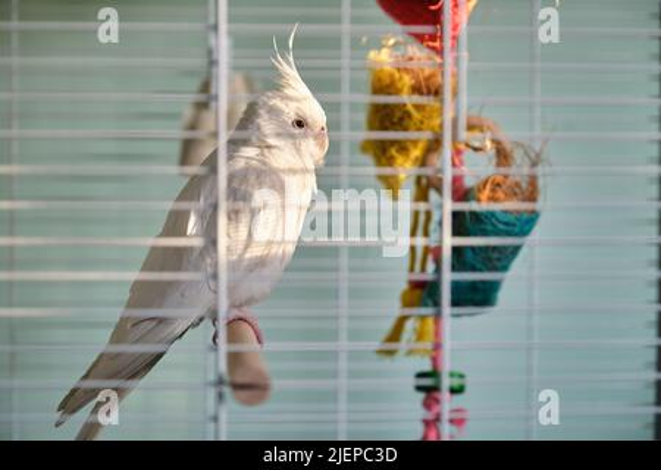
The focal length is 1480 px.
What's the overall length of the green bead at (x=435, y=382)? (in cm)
around 3.2 cm
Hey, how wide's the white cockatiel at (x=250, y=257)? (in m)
Maybe 0.082 m.
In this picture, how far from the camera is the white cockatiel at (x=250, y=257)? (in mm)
It's roughly 959 mm from the lens.
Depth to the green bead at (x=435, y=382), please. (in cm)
I'd estimate 98.3 cm.
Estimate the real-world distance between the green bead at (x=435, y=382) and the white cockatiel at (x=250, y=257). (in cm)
They're about 15.0 cm apart.
